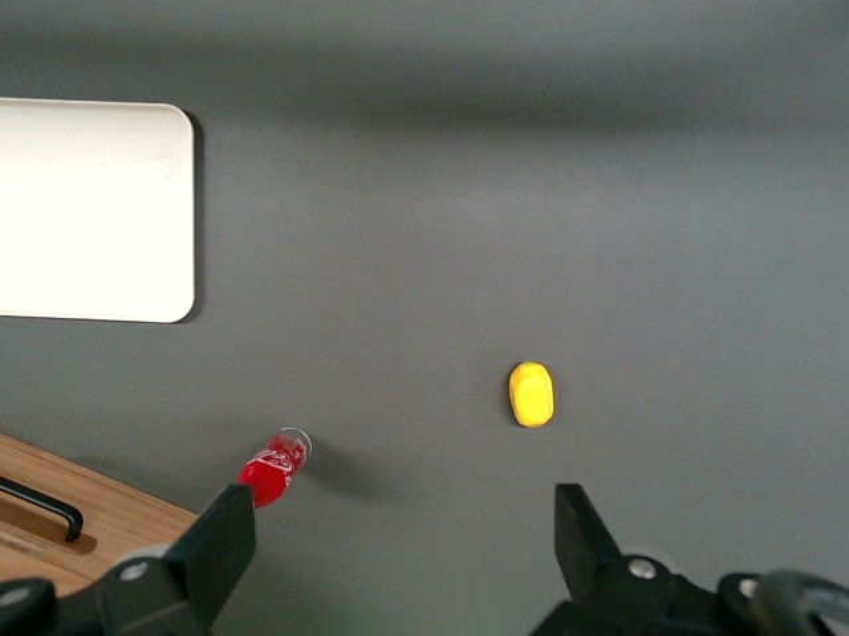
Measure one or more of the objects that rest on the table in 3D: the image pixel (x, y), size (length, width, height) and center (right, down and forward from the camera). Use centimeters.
1. yellow computer mouse: [531, 386]; [7.5, 4.8, 4.2]; [13.0, 9.1, 62.8] cm

